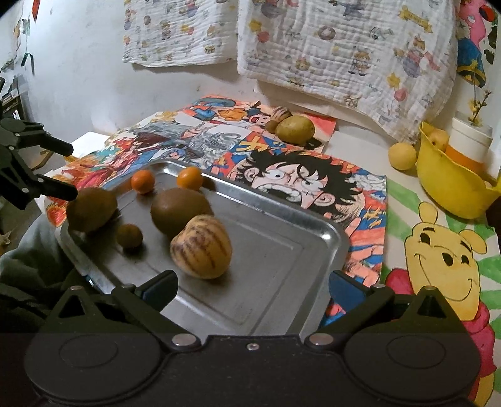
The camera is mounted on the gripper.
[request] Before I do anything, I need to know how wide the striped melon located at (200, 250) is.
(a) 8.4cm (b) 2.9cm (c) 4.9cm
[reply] c
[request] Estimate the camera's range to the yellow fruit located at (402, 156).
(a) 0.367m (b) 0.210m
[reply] a
